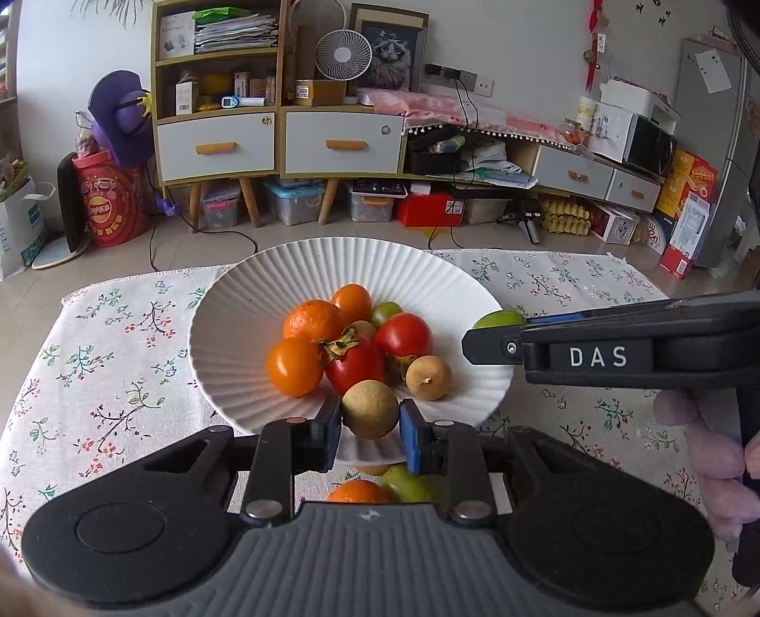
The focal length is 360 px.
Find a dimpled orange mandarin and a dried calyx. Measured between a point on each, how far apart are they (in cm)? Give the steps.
Dimpled orange mandarin: at (314, 321), depth ≈ 20.9 cm
Dried calyx: at (343, 346), depth ≈ 19.3 cm
Offset in the image plane ≈ 2.3 cm
Depth offset = 20.9 - 19.3 = 1.6 cm
Total distance = sqrt(offset in the image plane^2 + depth offset^2) = sqrt(2.3^2 + 1.6^2) = 2.8 cm
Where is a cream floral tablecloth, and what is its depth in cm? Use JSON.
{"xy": [95, 370], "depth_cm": 21.0}
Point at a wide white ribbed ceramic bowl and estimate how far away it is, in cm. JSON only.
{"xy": [228, 332], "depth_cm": 21.4}
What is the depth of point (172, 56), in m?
0.659
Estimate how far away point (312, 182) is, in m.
1.105
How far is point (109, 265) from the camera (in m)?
0.881
